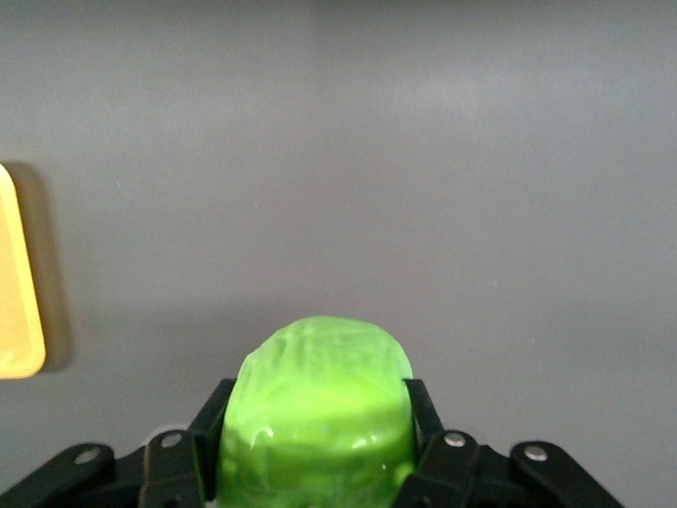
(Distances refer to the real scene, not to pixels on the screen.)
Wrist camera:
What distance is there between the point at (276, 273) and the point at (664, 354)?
480 mm

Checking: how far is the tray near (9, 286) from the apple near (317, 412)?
553 mm

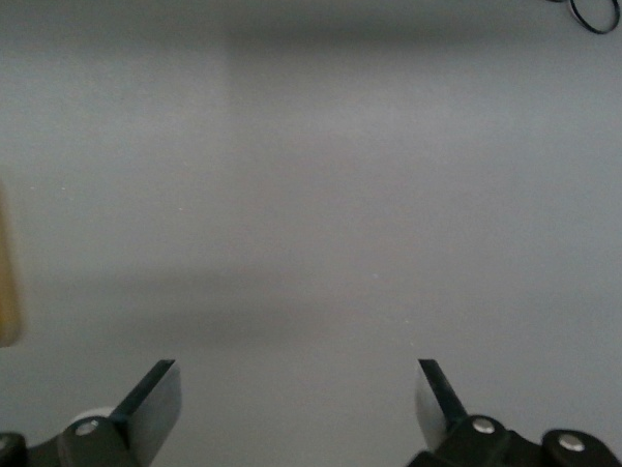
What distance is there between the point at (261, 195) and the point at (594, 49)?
493 mm

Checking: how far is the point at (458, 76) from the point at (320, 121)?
197 mm

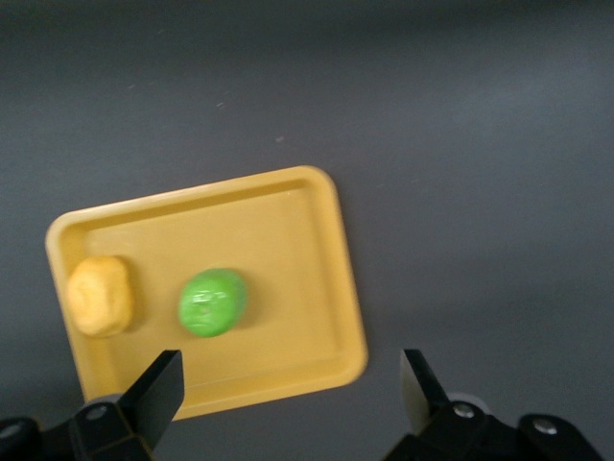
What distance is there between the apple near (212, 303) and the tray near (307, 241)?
137 mm

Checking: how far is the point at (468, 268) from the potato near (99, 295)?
430 mm

